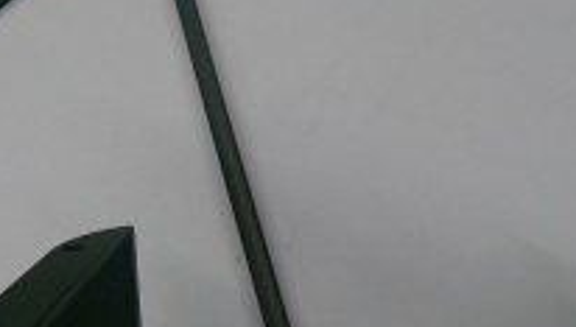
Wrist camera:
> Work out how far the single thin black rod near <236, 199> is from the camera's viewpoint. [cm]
Depth: 14.2 cm.
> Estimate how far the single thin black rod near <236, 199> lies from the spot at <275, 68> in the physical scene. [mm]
They're about 42 mm apart.
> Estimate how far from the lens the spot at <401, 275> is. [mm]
129 mm or so.
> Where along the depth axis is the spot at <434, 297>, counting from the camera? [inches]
The camera is 5.0 in from the spot at <434, 297>.
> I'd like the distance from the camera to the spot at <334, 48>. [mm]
167 mm from the camera.
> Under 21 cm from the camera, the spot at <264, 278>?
yes
